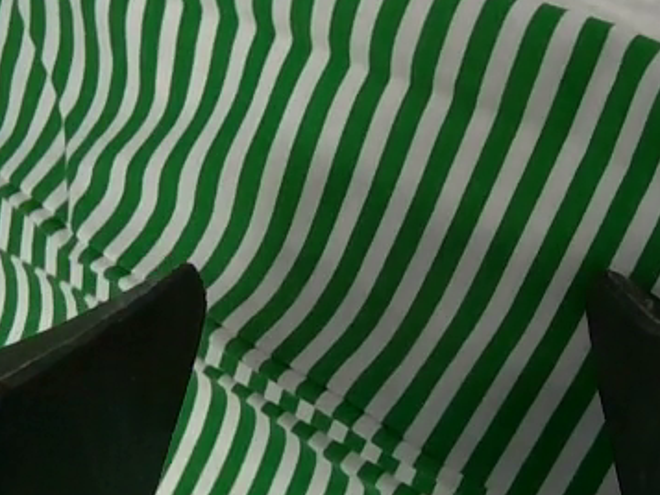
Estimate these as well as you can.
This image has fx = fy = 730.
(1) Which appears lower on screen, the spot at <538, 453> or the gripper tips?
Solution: The spot at <538, 453> is lower in the picture.
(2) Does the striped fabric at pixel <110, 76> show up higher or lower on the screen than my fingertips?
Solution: The striped fabric at pixel <110, 76> is higher in the camera image.
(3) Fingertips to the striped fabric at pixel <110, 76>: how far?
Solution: 9.7 cm away.
